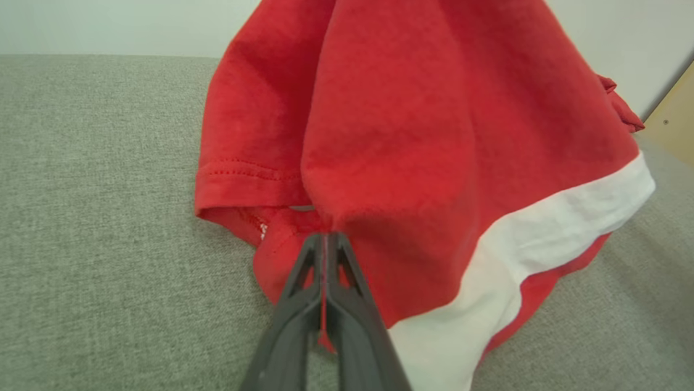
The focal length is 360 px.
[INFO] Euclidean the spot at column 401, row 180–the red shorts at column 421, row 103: 2.9 cm
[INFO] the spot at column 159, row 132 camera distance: 20.1 cm
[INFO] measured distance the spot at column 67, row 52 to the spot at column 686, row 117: 138.7 cm
